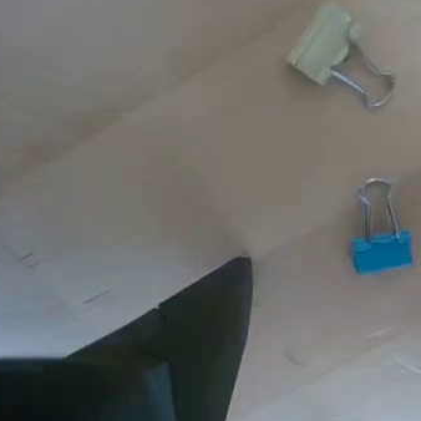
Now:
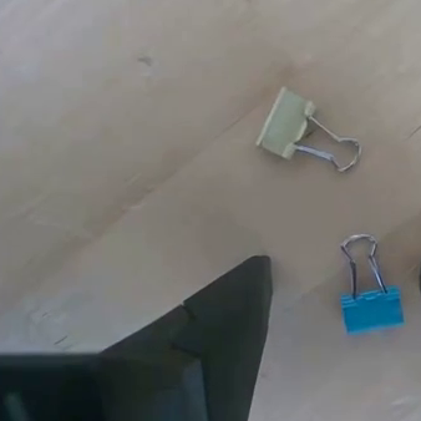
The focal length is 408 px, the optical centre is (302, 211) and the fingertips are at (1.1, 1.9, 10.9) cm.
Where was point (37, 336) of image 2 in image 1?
out of view
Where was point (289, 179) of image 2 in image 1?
[313, 108]
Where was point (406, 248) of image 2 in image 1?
[417, 195]
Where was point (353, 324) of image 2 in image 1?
[363, 266]
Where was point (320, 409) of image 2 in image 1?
[310, 338]
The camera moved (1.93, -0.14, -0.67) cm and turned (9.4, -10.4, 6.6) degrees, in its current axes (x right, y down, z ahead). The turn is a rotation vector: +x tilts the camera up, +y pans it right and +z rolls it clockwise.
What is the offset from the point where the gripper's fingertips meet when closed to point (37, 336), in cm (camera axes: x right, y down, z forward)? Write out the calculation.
In image 1: out of view, so can't triangulate
Depth by eye ≈ 9.9 cm
Right of the camera = (x - centre x) × depth / focal length = (37 - 302) × 9.9 / 408 = -6.4 cm
Down from the camera = (y - centre y) × depth / focal length = (336 - 211) × 9.9 / 408 = 3.0 cm
From the fingertips = (right, down, depth) - fingertips = (-6.4, 3.0, 9.9) - (1.1, 1.9, 10.9) = (-7.5, 1.1, -1.0) cm
Is that point where the fingertips would close? no
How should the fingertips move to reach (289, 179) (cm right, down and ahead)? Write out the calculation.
In image 1: (313, 108)
Lens distortion: small
Without the rotation = (313, 108) rotated by (-9.4, 10.4, -6.6) degrees = (379, 171)
Parallax in x = 379 - 289 = 90 px
Pixels from centre = 379 - 302 = 77 px
Depth = (focal length × move right - pixels from centre × move ahead) / parallax = (408 × 1.93 - 77 × (-0.67)) / 90 = (787.44 - (-51.59)) / 90 = 839.03 / 90 = 9.3 cm
Right of the camera = (x - centre x) × depth / focal length = (289 - 302) × 9.3 / 408 = -0.3 cm
Down from the camera = (y - centre y) × depth / focal length = (179 - 211) × 9.3 / 408 = -0.7 cm
From the fingertips = (right, down, depth) - fingertips = (-0.3, -0.7, 9.3) - (1.1, 1.9, 10.9) = (-1.4, -2.6, -1.6) cm
Is that point where the fingertips would close? no
